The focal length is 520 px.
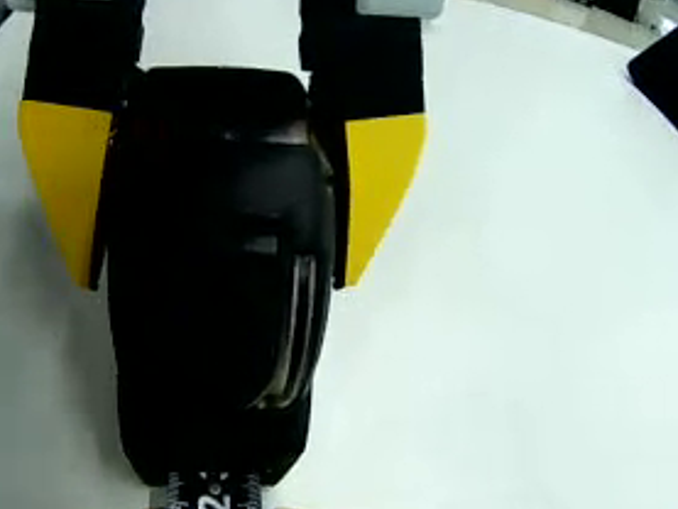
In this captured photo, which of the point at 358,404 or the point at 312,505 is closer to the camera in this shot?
the point at 312,505

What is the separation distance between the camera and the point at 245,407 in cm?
9.8

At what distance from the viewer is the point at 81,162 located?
0.10m

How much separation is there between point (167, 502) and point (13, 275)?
97mm

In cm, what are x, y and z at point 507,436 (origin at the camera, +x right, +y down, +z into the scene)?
(5.7, 5.7, 15.6)

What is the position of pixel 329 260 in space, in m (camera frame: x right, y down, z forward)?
(-0.002, 0.001, 0.098)

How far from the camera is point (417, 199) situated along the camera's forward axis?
0.741 ft

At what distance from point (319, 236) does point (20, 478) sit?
10.2 centimetres

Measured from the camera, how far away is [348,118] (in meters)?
0.11

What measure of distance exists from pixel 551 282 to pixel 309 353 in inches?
5.84

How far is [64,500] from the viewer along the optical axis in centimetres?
11.0

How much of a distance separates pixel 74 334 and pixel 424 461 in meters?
0.11

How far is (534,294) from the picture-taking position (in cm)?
20.3

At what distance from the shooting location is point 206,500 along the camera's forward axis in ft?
0.36

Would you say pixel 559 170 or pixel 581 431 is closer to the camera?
pixel 581 431

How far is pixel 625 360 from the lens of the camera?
0.19 meters

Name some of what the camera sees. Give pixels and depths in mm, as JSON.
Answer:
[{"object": "tape measure", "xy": [214, 243], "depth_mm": 85}]

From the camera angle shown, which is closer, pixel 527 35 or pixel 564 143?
pixel 564 143
